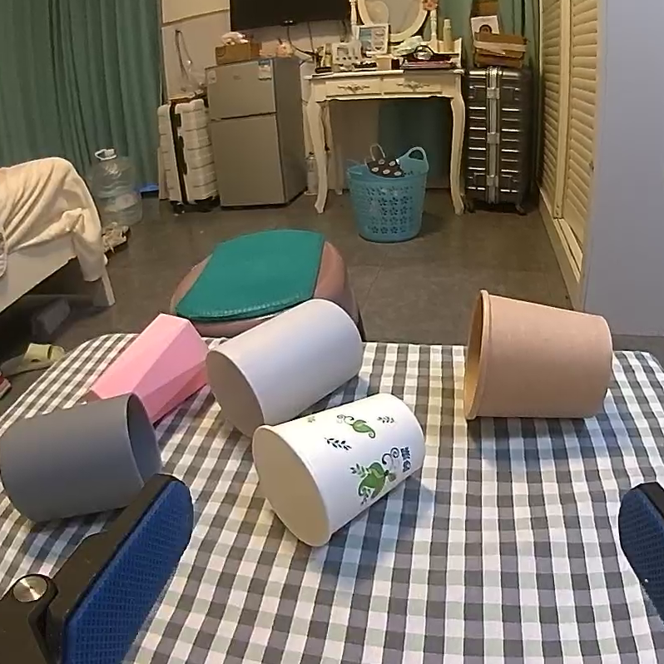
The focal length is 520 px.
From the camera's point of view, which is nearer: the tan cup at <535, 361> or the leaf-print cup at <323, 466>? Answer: the leaf-print cup
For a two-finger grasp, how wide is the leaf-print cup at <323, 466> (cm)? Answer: ~5.9 cm
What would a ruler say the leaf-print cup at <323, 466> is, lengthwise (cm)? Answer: ~9.7 cm
